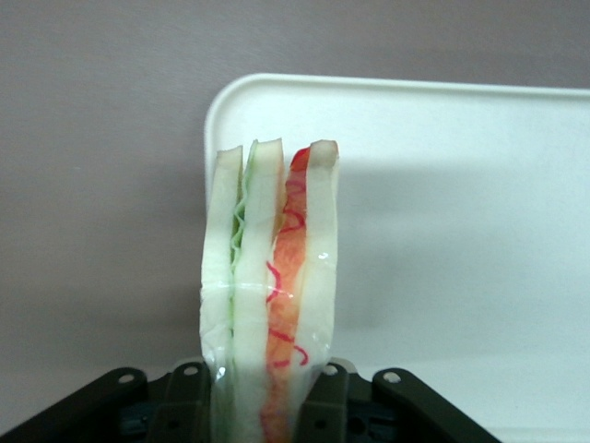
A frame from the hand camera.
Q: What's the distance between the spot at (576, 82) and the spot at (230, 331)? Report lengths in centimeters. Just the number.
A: 24
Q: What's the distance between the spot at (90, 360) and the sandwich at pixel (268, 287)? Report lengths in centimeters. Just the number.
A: 21
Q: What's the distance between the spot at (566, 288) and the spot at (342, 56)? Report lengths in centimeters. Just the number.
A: 22
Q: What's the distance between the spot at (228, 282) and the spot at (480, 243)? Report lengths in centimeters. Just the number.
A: 18
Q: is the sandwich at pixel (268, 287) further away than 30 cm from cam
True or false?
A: False
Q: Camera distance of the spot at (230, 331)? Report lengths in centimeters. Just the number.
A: 12
